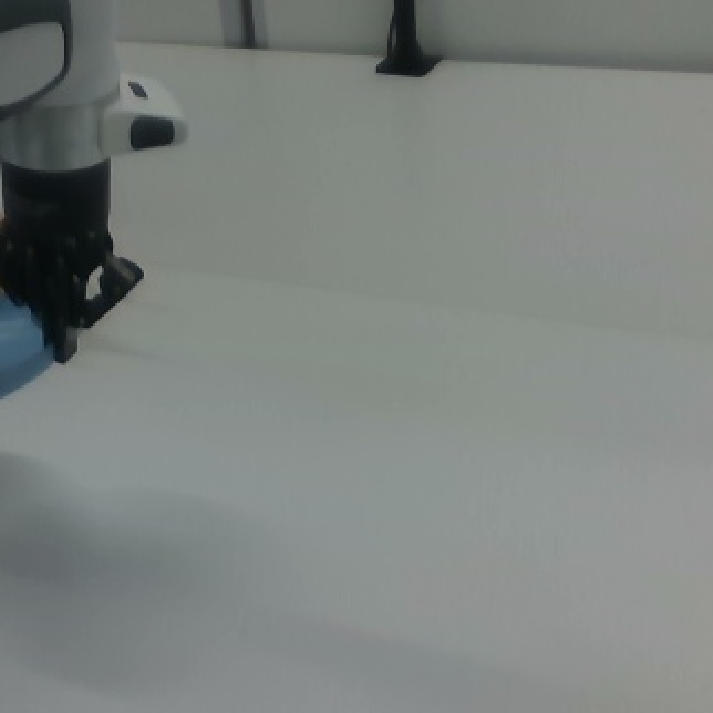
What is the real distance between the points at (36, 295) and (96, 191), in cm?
10.9
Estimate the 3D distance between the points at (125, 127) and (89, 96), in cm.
3.5
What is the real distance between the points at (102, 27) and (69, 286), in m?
0.20
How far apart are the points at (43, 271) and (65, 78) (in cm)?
17.2
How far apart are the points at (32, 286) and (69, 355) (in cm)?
6.5
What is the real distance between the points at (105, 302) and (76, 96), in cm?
16.4
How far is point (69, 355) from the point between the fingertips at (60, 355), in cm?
1.7
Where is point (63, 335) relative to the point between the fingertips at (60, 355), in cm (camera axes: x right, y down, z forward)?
0.4, -1.5, -2.5
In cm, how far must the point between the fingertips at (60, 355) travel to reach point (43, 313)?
4.6
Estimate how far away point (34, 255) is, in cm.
95.1
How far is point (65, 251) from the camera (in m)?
0.94
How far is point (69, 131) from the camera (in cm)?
86.4
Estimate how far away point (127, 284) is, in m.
0.94
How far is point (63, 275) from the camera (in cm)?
95.2
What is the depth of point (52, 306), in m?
0.99
